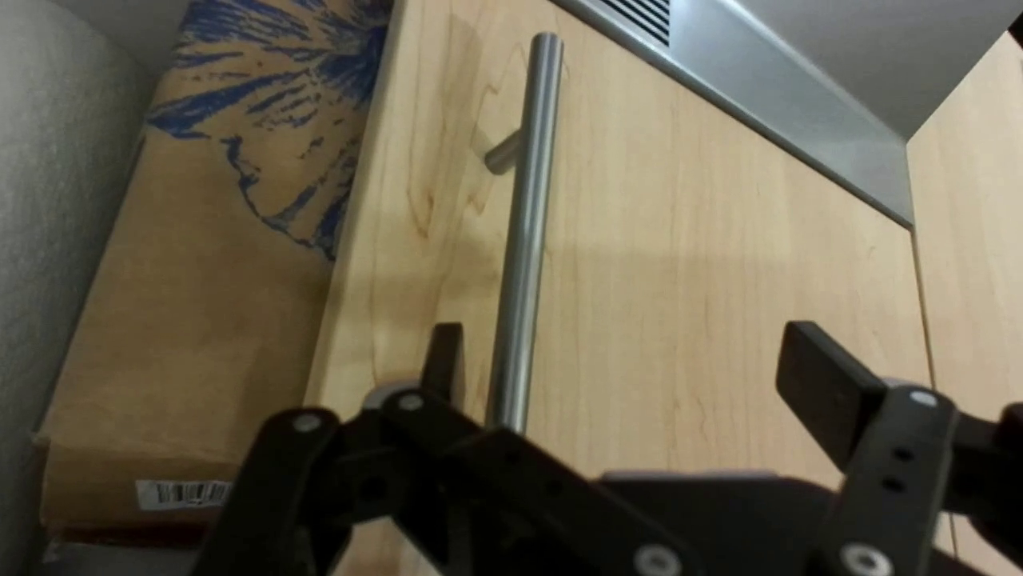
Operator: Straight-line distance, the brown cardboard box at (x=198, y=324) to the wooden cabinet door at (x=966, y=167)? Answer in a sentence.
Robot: The 3D distance between the brown cardboard box at (x=198, y=324) and the wooden cabinet door at (x=966, y=167) comes to 59.4cm.
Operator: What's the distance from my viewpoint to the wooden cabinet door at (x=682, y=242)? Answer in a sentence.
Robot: The image puts the wooden cabinet door at (x=682, y=242) at a depth of 26.4cm.
